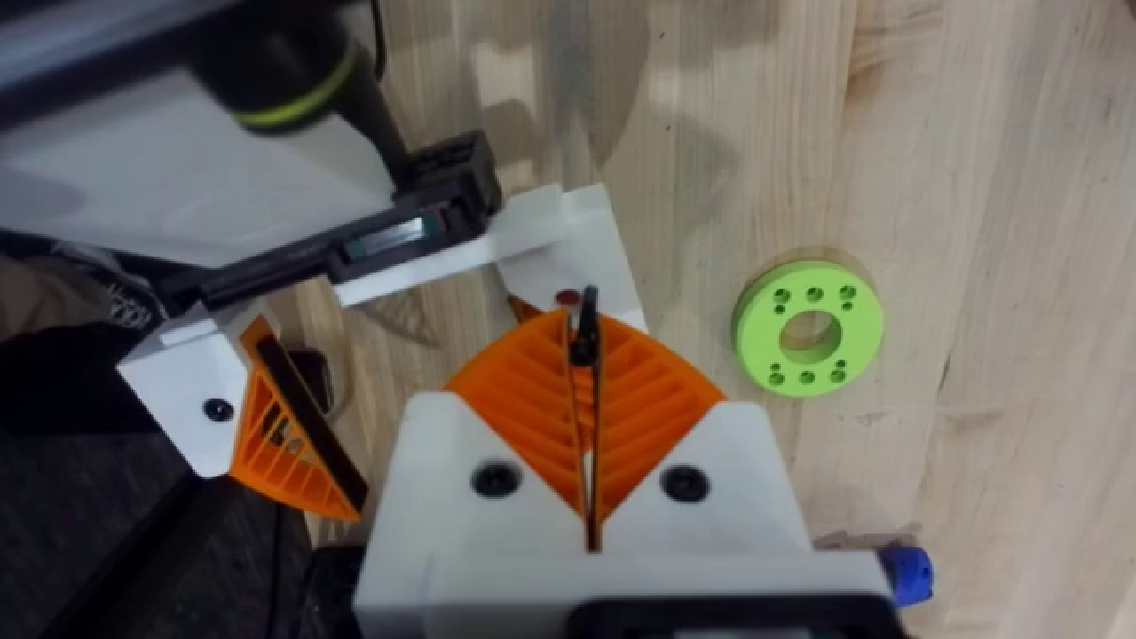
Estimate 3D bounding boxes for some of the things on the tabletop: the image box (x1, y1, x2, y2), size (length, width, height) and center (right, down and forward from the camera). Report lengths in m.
1. green ring: [731, 261, 884, 398]; [0.087, 0.086, 0.021]; [0.144, 0.004, 0.397] m

